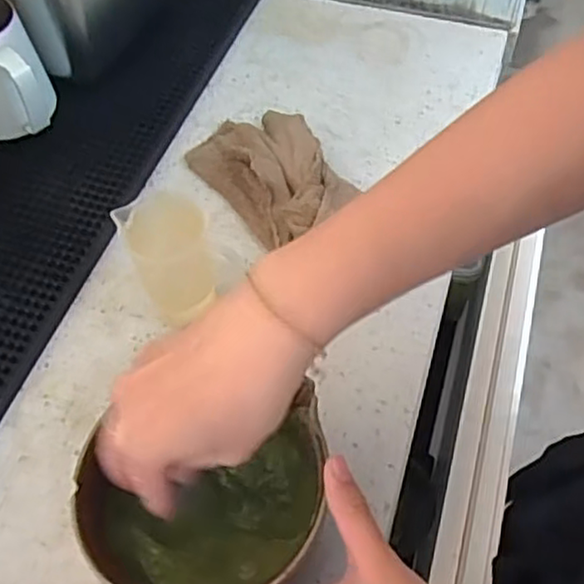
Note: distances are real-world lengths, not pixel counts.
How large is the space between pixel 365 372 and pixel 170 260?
0.143 metres

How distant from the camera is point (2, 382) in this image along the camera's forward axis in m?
0.436

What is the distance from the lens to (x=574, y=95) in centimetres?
26.4

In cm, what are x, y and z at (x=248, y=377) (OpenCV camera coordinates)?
(-1.7, 3.4, 26.7)

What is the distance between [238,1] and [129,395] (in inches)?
18.89

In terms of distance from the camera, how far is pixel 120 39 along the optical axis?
22.67 inches

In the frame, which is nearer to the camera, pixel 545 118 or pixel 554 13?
pixel 545 118

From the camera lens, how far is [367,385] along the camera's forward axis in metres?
0.431

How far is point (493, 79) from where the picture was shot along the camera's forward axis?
577 mm

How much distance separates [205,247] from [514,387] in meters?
0.248

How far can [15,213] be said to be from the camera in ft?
1.668

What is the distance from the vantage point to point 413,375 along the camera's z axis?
17.07 inches

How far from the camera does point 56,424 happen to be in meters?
0.424

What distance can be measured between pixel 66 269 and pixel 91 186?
0.076m

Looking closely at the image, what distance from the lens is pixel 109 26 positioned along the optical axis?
571 millimetres

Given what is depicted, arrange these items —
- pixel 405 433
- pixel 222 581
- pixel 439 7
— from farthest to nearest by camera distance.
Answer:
1. pixel 439 7
2. pixel 405 433
3. pixel 222 581

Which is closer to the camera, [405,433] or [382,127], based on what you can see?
[405,433]

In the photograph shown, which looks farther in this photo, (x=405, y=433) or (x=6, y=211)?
(x=6, y=211)

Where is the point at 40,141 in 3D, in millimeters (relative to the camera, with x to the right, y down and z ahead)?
(-205, -123, 540)

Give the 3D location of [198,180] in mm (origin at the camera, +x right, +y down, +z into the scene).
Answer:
(-74, -88, 523)

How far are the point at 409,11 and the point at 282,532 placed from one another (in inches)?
19.14

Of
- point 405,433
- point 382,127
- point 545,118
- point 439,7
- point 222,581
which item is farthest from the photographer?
point 439,7

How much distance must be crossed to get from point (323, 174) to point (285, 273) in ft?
0.742
